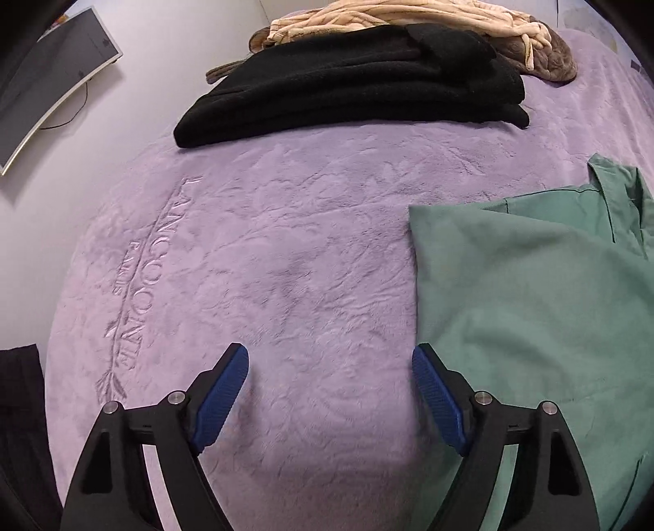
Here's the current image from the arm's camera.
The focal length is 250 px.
Is distance camera to the spot at (x=504, y=286) smaller than 200 millimetres? Write 1 for yes and 0 for no.
1

Which one is farther, camera-wise: the spot at (x=302, y=297) or the spot at (x=398, y=153)?
The spot at (x=398, y=153).

Camera distance of the spot at (x=212, y=97) (millimetres)? A rough figure will do. Write numbers in words.
Two hundred forty-three millimetres.

What's the depth of the spot at (x=299, y=217) in this frame (millimetres)? A rough figure will do. Write numbers in words.
One hundred seventy-three millimetres.

